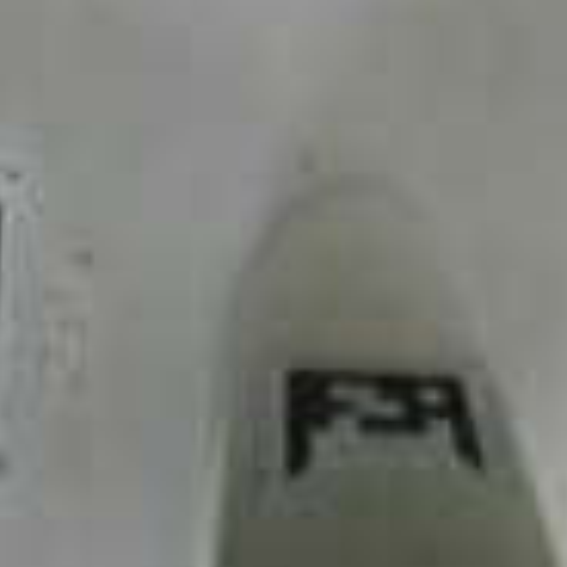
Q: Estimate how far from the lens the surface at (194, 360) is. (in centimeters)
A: I'd say 14.2 cm.
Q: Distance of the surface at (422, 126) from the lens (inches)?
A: Approximately 5.4 in.
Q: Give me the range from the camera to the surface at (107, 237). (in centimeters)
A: Somewhere near 13.9 cm.
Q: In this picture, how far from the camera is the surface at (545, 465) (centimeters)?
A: Its depth is about 14.5 cm.
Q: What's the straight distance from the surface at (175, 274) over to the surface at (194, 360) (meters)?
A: That's roughly 0.008 m.
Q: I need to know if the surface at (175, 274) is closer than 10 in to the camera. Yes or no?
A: yes
